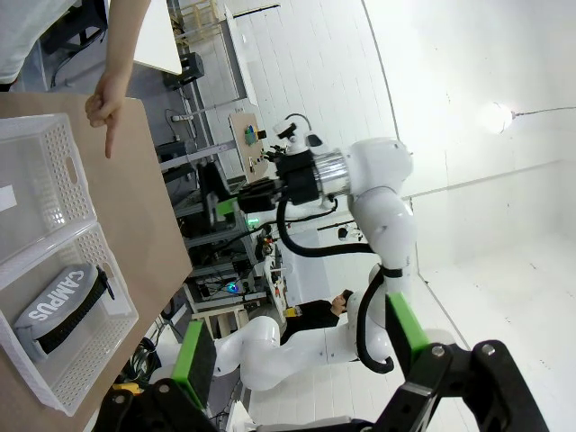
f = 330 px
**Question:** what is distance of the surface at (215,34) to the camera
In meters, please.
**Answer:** 3.38 meters or so.

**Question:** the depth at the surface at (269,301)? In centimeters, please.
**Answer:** Approximately 301 centimeters.

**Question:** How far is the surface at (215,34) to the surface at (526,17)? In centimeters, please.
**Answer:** I'd say 400 centimeters.

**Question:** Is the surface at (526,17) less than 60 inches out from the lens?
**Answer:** no

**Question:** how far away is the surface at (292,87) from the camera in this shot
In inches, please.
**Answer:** 138 inches, roughly.

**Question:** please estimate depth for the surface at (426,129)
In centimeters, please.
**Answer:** 349 centimeters from the camera.

